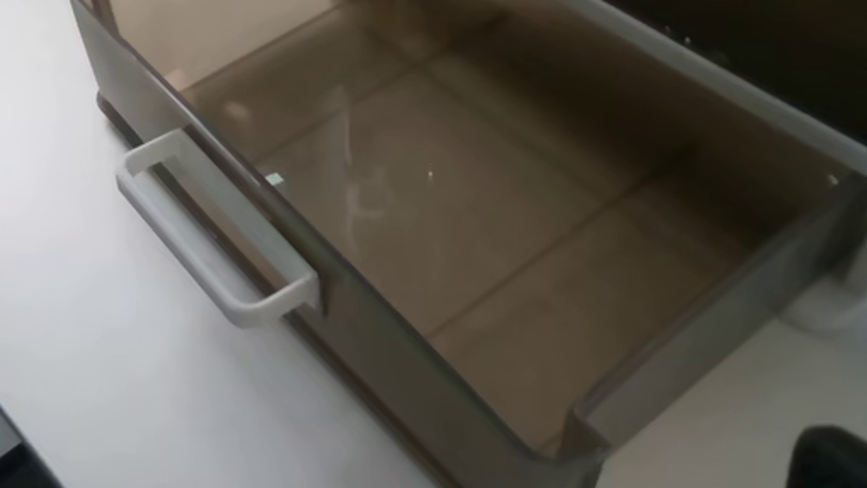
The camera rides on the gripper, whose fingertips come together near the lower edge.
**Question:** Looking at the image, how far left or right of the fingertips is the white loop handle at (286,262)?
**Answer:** Centering the tool tip on the white loop handle at (286,262) calls for a sideways translation of 2.4 centimetres left.

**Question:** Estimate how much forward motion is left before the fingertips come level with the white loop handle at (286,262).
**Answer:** To be level with the white loop handle at (286,262), the gripper must still advance 26.1 centimetres.

